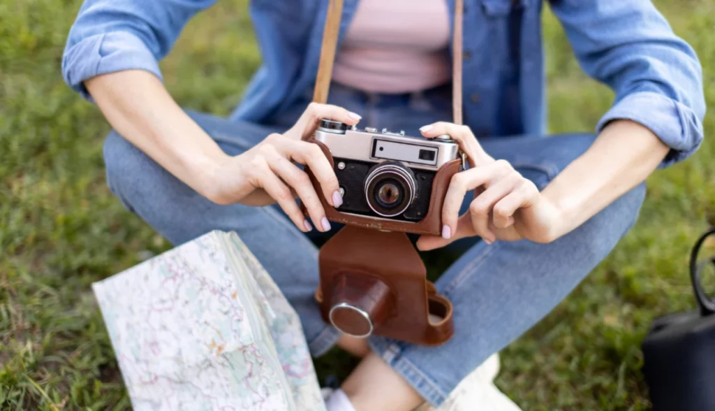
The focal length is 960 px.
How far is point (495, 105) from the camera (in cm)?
112.3
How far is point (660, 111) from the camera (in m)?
0.90
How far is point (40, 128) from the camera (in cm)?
125.9
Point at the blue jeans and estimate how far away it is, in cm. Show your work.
Pixel: (473, 274)
Endpoints: (109, 179), (585, 274)
Span in the image = √((585 - 109)² + (274 - 179)²) = 485 px
Real span ≈ 49.0 cm
Depth = focal length × real span / span in the image = 960 × 49.0 / 485 = 97.0 cm
